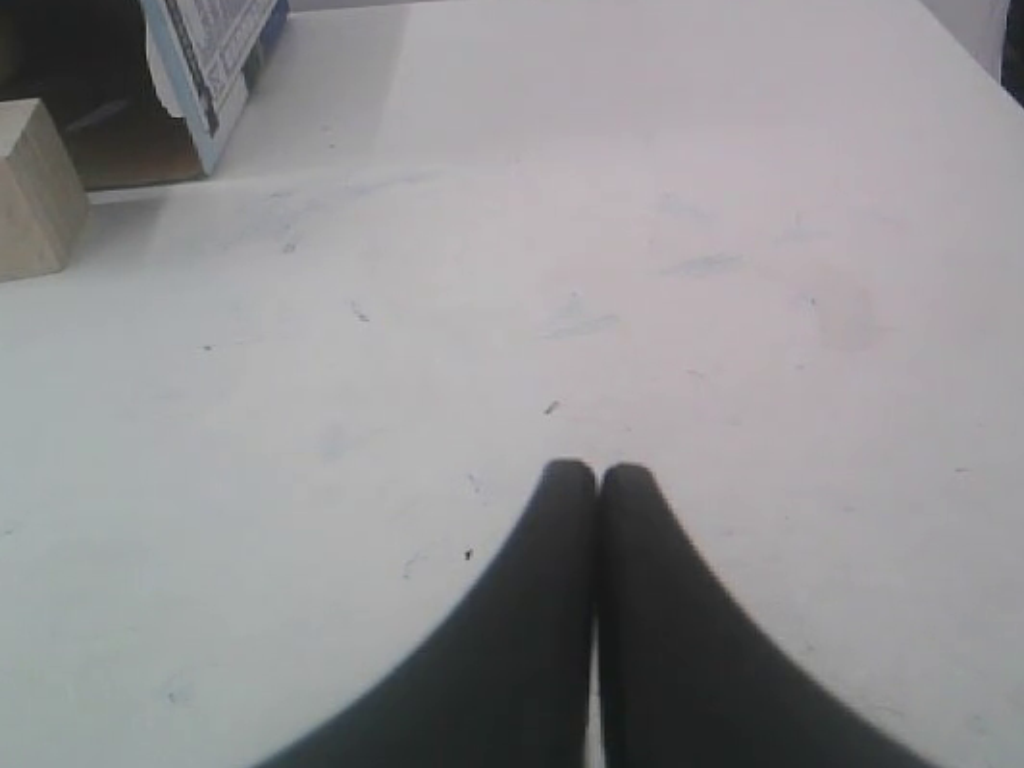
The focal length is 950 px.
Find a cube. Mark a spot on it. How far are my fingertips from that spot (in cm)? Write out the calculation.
Where the fingertips would meet: at (593, 527), depth ≈ 12.0 cm
Cube: at (22, 193), depth ≈ 35.9 cm
Ahead = object depth - fingertip depth = 35.9 - 12.0 = 23.9 cm
Right of the fingertips ≈ -21.5 cm
Down from the fingertips ≈ -6.3 cm
Distance = sqrt(ahead^2 + right^2 + down^2) = sqrt(23.9^2 + (-21.5)^2 + (-6.3)^2) = 32.8 cm
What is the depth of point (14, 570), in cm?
26.1
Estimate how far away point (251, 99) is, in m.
0.502
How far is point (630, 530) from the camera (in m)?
0.097
